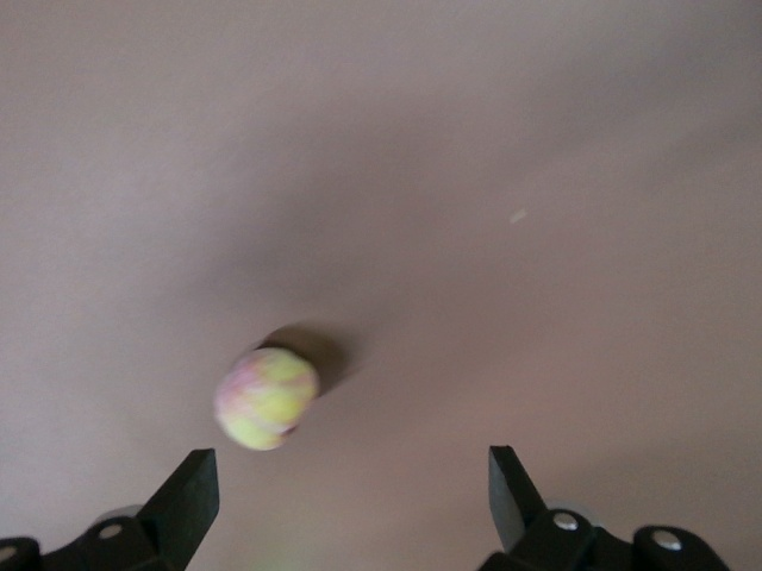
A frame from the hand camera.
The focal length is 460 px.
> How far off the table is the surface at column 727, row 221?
Around 0.0 in
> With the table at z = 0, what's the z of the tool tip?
Around 7.6 in
